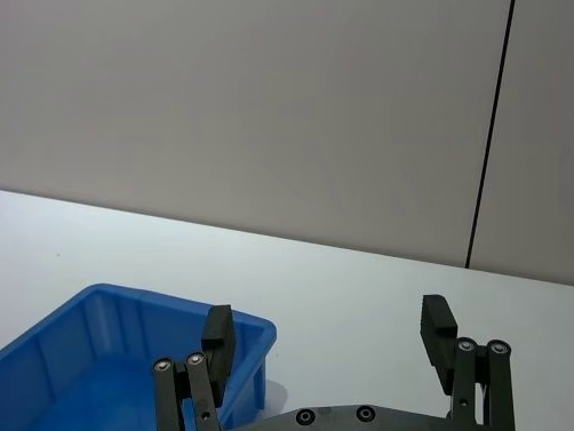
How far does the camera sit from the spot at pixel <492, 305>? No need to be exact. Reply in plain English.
The spot at pixel <492, 305> sits about 0.49 m away.
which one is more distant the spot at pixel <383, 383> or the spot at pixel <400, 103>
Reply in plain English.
The spot at pixel <400, 103> is further.
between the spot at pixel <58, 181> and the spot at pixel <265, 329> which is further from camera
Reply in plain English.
The spot at pixel <58, 181> lies farther out.
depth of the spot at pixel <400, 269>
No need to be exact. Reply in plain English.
Around 0.56 m.
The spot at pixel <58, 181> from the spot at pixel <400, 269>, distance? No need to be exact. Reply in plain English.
Looks like 0.55 m.
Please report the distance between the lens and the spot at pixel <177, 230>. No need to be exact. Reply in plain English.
I'd estimate 0.65 m.
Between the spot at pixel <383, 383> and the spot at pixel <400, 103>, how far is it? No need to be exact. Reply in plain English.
Best guess: 0.30 m.
